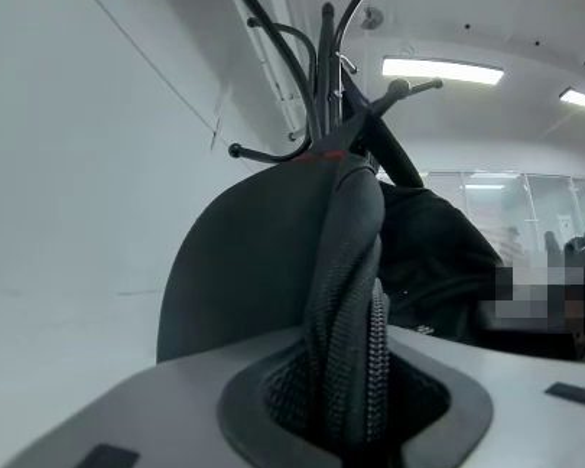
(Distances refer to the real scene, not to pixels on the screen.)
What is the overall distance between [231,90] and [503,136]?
11.887 ft

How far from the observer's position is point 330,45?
283 millimetres

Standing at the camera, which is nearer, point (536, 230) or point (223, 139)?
point (223, 139)

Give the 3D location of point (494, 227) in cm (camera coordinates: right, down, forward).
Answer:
(257.8, -4.2, 206.3)

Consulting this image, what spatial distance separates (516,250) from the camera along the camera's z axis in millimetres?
1921

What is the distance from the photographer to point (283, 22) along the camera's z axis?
3.632ft

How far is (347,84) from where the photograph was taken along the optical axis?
0.949ft

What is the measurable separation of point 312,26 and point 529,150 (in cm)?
352.3

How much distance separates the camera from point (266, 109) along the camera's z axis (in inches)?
94.88

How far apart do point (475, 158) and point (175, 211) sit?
3397 millimetres

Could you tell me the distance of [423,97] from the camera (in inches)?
84.87

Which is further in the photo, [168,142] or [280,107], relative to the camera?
[280,107]

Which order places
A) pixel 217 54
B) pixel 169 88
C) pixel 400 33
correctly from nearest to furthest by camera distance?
pixel 169 88
pixel 217 54
pixel 400 33

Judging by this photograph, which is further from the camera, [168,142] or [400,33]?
[400,33]

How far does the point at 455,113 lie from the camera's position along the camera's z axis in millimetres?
2162

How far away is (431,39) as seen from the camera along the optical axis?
5.110 feet

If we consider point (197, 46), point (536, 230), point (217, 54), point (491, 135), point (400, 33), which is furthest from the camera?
point (491, 135)

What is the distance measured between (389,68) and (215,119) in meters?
1.497

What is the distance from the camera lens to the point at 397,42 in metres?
1.696

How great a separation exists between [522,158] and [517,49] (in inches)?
61.39

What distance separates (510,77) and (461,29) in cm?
100.3

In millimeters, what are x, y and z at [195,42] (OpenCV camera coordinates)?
(-738, -1280, 1181)

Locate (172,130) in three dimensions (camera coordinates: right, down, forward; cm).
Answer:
(-70.5, -56.8, 114.1)
